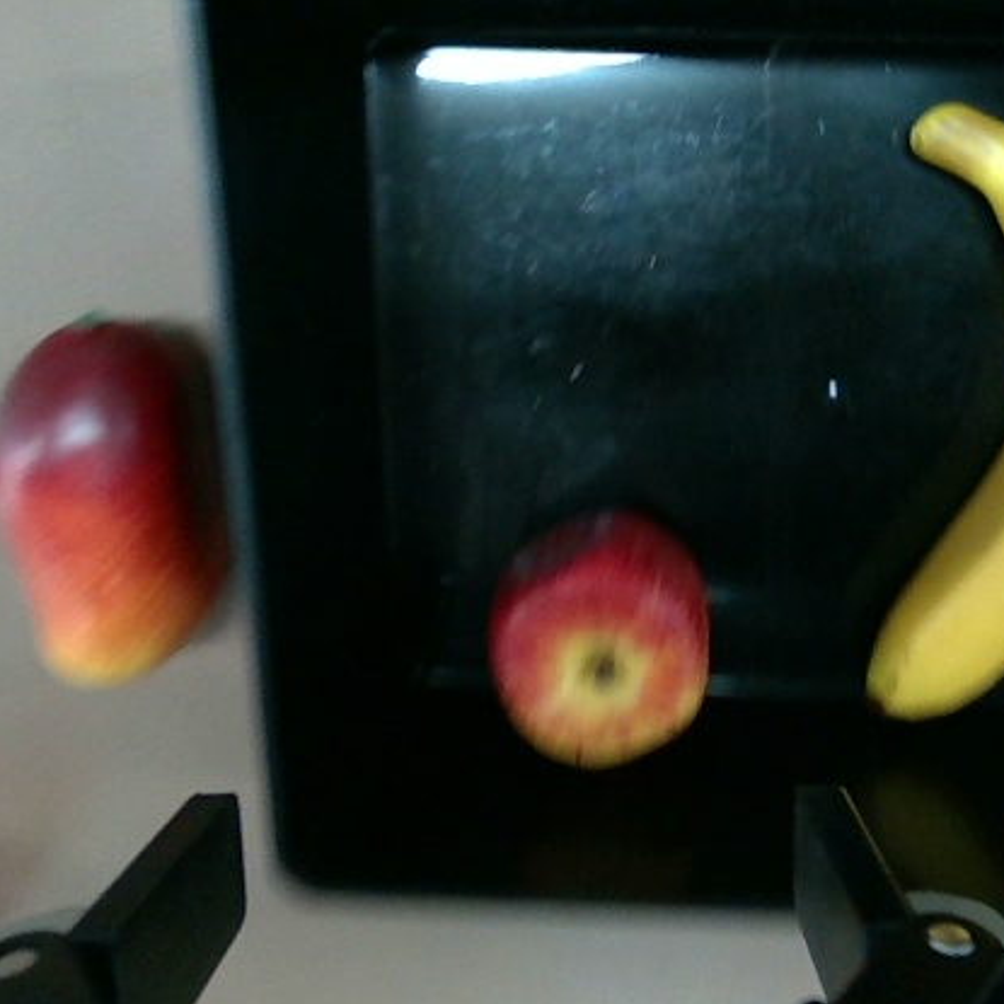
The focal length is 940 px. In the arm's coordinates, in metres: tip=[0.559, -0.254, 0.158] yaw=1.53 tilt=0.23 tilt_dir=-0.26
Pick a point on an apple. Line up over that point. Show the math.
Apple: at (601, 615)
Spot straight below the gripper: (569, 531)
Gap right in the picture ≈ 0.011 m
Gap up in the picture ≈ -0.016 m
Picture right, in the arm's axes = (cos(yaw), sin(yaw)) = (cos(1.53), sin(1.53)) = (0.041, 0.999)
Picture up, in the arm's axes = (-sin(yaw), cos(yaw)) = (-0.999, 0.041)
Move = gap right × picture right + gap up × picture up = 0.011 × (0.041, 0.999) + (-0.016) × (-0.999, 0.041) = (0.016, 0.010) m
Target = tip + move = (0.559, -0.254) + (0.016, 0.010) = (0.575, -0.244) m
Length of the move = √(0.016² + 0.010²) = 0.019 m
Lined up already (within 0.02 m)? 0.019 < 0.02, so yes
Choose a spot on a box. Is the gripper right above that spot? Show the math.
Box: at (589, 233)
Spot straight below the gripper: (569, 531)
Gap right in the picture ≈ 0.006 m
Gap up in the picture ≈ 0.085 m
Picture right, in the arm's axes = (cos(yaw), sin(yaw)) = (cos(1.53), sin(1.53)) = (0.041, 0.999)
Picture up, in the arm's axes = (-sin(yaw), cos(yaw)) = (-0.999, 0.041)
Move = gap right × picture right + gap up × picture up = 0.006 × (0.041, 0.999) + 0.085 × (-0.999, 0.041) = (-0.085, 0.009) m
Target = tip + move = (0.559, -0.254) + (-0.085, 0.009) = (0.474, -0.245) m
Length of the move = √((-0.085)² + 0.009²) = 0.085 m
Lined up (within 0.02 m)? 0.085 ≥ 0.02, so no
